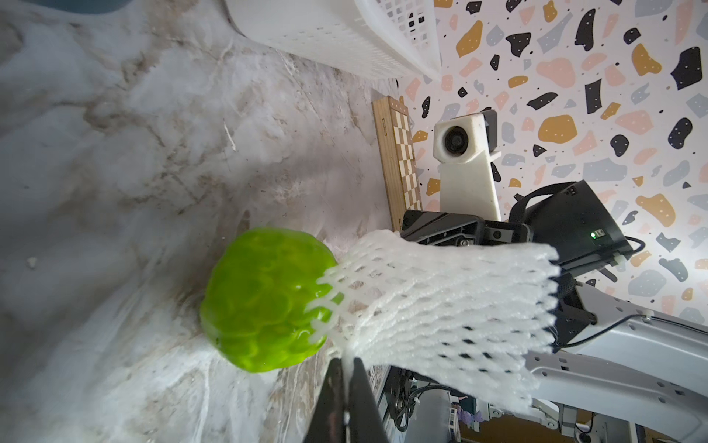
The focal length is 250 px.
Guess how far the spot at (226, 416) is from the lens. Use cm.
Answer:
About 14.7 cm.
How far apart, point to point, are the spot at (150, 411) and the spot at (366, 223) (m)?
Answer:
About 0.270 m.
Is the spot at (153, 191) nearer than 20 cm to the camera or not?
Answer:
Yes.
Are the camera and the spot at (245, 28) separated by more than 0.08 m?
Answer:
Yes.
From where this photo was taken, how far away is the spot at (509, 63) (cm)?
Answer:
About 50.9 cm.
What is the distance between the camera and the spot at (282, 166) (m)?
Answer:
About 0.208 m.
